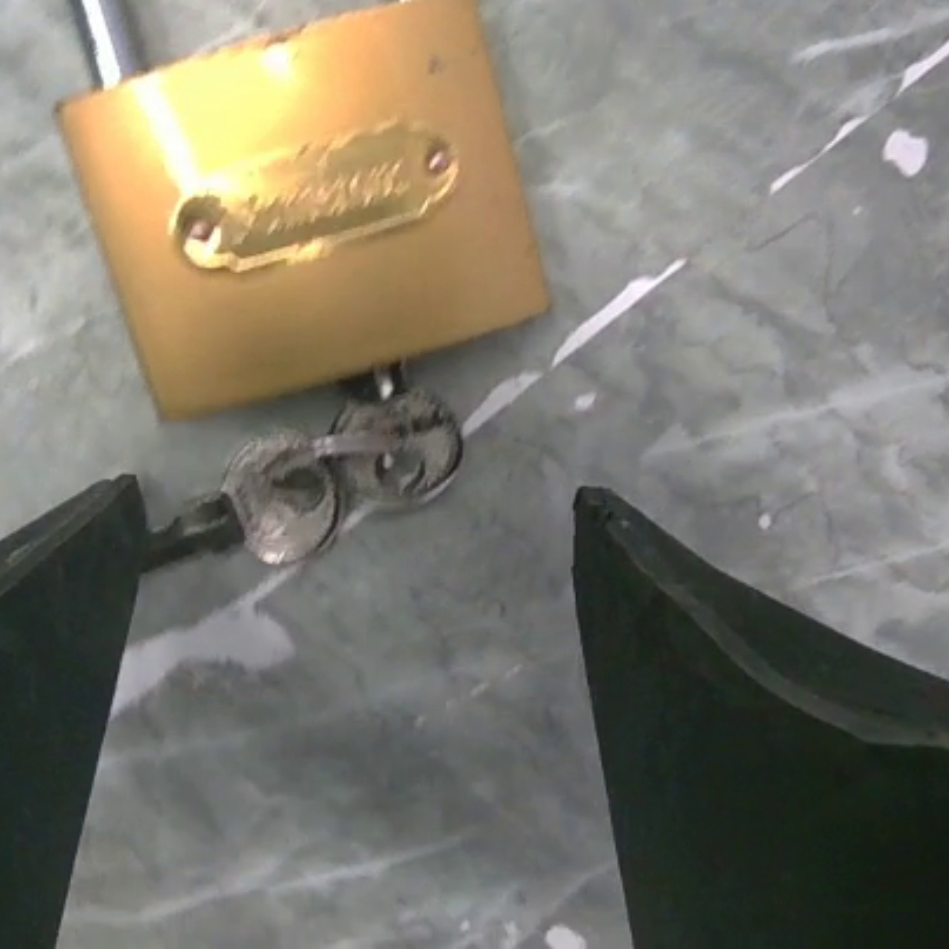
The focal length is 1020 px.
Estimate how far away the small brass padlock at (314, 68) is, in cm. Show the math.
True size ≈ 5.6 cm
Endpoints: (61, 131), (481, 28)
Size in pixels = √((481 - 61)² + (131 - 28)²) = 432 px
Depth = focal length · true size / size in pixels = 1020 · 5.6 / 432 = 13.2 cm
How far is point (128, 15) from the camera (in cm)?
14.1
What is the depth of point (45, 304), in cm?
14.9
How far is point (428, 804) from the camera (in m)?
0.170
